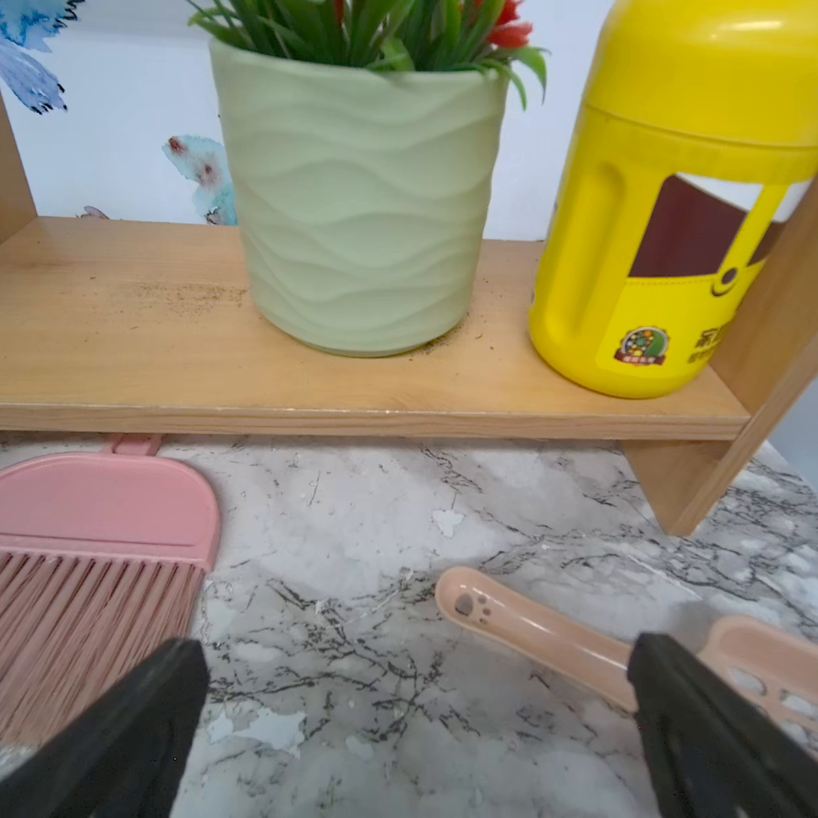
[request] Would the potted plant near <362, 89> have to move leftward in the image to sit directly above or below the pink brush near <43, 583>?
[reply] Yes
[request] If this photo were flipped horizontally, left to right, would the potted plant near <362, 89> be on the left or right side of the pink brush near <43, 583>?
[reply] Left
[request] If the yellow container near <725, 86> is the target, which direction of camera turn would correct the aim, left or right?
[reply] Right
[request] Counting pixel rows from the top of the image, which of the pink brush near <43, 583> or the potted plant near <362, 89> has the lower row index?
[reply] The potted plant
